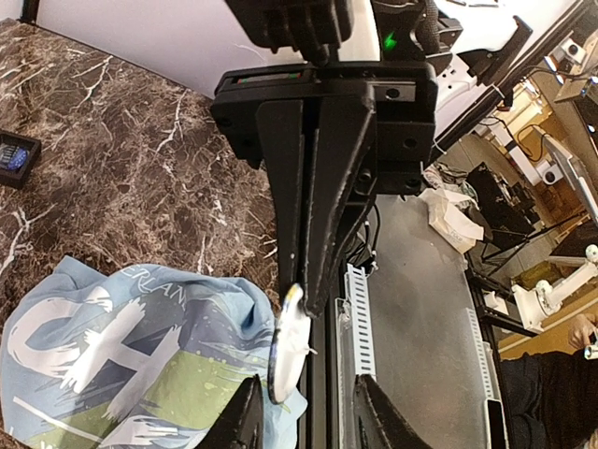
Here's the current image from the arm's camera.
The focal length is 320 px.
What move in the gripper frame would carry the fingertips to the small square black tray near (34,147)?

32.3 cm to the left, 5.1 cm up, 24.5 cm forward

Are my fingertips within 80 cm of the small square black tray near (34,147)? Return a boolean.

True

